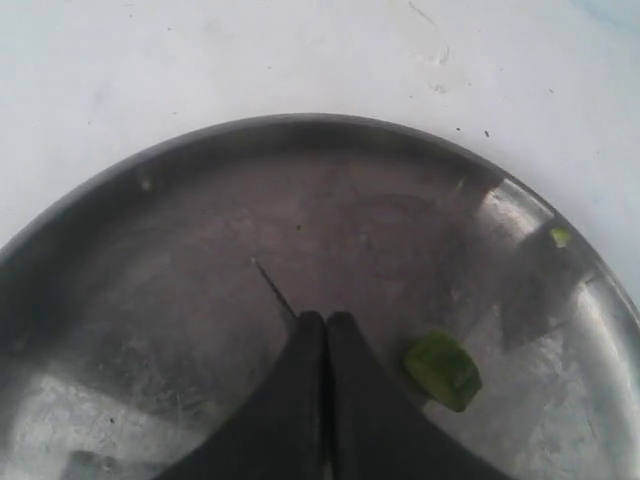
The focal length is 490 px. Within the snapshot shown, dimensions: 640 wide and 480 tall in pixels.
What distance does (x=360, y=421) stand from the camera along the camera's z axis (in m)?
0.072

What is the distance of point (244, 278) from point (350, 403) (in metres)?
0.097

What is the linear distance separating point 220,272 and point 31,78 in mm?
97

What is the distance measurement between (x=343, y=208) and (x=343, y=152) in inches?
0.86

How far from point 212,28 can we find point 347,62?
0.189 ft

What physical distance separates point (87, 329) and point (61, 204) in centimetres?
4.0

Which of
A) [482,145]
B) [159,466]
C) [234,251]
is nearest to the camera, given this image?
[159,466]

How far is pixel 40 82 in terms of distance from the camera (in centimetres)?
17.7

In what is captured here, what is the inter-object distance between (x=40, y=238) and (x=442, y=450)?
133 millimetres

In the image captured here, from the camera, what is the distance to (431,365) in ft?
0.536

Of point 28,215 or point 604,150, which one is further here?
point 604,150

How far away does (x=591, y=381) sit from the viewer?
0.646 ft

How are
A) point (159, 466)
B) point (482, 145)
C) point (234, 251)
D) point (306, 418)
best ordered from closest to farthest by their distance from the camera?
point (306, 418) < point (159, 466) < point (234, 251) < point (482, 145)

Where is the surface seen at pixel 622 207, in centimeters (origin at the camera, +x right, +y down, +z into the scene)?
(14.4, -0.5, 23.5)

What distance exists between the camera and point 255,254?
17.3 centimetres

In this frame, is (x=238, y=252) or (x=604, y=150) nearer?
(x=238, y=252)

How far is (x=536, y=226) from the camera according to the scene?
0.205 metres

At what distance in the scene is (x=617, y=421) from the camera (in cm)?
19.5

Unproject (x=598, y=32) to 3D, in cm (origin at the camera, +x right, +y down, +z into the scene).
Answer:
(15.0, -9.9, 26.7)

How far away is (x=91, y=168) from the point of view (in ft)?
0.558

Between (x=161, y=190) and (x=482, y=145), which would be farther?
(x=482, y=145)

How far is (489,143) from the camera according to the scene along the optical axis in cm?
22.0

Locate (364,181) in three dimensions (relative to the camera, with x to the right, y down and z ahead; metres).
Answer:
(0.018, -0.014, 0.192)
